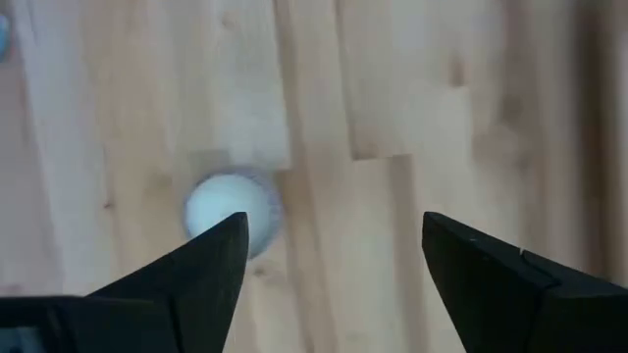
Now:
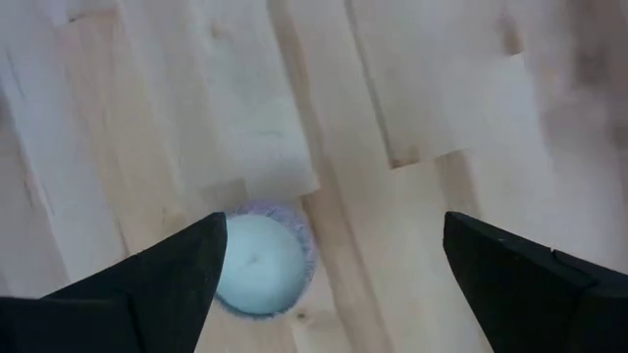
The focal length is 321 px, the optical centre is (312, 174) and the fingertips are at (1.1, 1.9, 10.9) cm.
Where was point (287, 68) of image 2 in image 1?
[282, 64]
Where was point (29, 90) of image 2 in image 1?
[45, 37]
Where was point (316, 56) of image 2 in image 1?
[306, 59]
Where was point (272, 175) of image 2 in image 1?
[254, 149]
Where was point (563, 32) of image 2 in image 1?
[497, 78]
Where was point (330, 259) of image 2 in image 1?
[290, 225]
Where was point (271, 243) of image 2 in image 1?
[245, 201]
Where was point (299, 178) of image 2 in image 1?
[277, 156]
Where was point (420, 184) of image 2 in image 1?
[372, 177]
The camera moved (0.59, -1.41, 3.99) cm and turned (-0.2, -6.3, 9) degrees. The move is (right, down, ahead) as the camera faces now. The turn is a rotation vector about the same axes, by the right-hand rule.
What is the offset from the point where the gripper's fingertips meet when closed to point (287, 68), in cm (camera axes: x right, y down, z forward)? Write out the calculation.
In image 1: (282, 64)
Lens distortion: small
Corrected for the turn = (282, 64) rotated by (0.2, 6.3, -9) degrees = (300, 67)
Parallax in x = 300 - 287 = 13 px
Pixels from centre = 300 - 312 = -12 px
Depth = (focal length * move right - pixels from centre * move ahead) / parallax = (321 * 0.59 - (-12) * 3.99) / 13 = (189.39 - (-47.88)) / 13 = 237.27 / 13 = 18.3 cm
Right of the camera = (x - centre x) * depth / focal length = (287 - 312) * 18.3 / 321 = -1.4 cm
Down from the camera = (y - centre y) * depth / focal length = (68 - 174) * 18.3 / 321 = -6.0 cm
From the fingertips = (right, down, depth) - fingertips = (-1.4, -6.0, 18.3) - (1.1, 1.9, 10.9) = (-2.5, -7.9, 7.4) cm
Would the fingertips close on that exact spot? no
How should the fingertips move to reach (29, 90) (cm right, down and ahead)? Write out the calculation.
In image 1: (45, 37)
Lens distortion: small
Corrected for the turn = (45, 37) rotated by (0.2, 6.3, -9) degrees = (83, 84)
Parallax in x = 83 - 29 = 54 px
Pixels from centre = 83 - 312 = -229 px
Depth = (focal length * move right - pixels from centre * move ahead) / parallax = (321 * 0.59 - (-229) * 3.99) / 54 = (189.39 - (-913.71)) / 54 = 1103.1 / 54 = 20.4 cm
Right of the camera ~ -18.2 cm
Down from the camera ~ -5.4 cm
From the fingertips = (right, down, depth) - fingertips = (-18.2, -5.4, 20.4) - (1.1, 1.9, 10.9) = (-19.3, -7.3, 9.5) cm
Would the fingertips close on that exact spot? no
